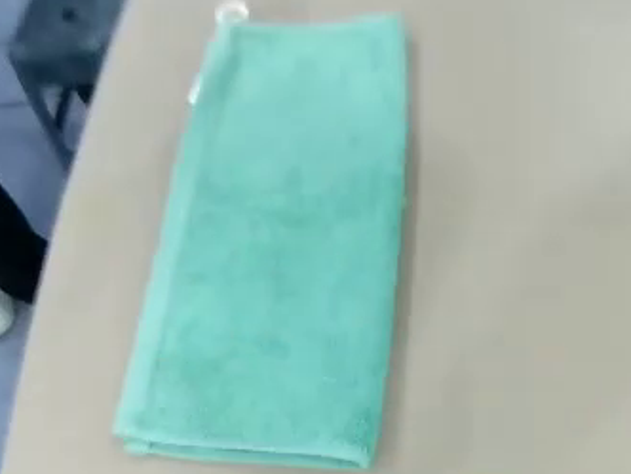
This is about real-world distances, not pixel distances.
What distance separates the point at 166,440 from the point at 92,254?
15.9cm

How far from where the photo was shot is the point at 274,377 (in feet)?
1.384

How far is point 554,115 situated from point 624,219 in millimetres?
99

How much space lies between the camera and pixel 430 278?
44.2 centimetres

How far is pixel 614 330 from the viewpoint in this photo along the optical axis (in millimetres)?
406

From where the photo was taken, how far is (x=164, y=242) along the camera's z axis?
48.7 centimetres

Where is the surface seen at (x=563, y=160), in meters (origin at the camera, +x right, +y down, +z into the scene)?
(0.177, -0.058, 0.473)

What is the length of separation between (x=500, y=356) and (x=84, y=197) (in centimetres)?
33.3

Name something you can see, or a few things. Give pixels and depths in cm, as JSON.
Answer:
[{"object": "green towel", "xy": [274, 240], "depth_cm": 47.1}]

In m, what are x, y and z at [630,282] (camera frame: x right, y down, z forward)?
(0.206, 0.026, 0.420)

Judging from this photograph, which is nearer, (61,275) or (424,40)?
(61,275)

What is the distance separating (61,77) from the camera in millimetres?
1375

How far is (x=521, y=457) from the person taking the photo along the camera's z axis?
37.6 cm

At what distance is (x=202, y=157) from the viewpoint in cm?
51.8

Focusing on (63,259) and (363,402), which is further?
(63,259)

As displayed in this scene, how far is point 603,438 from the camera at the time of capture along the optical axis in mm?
374

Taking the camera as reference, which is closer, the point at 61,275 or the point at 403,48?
the point at 61,275

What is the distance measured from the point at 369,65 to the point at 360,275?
184 millimetres
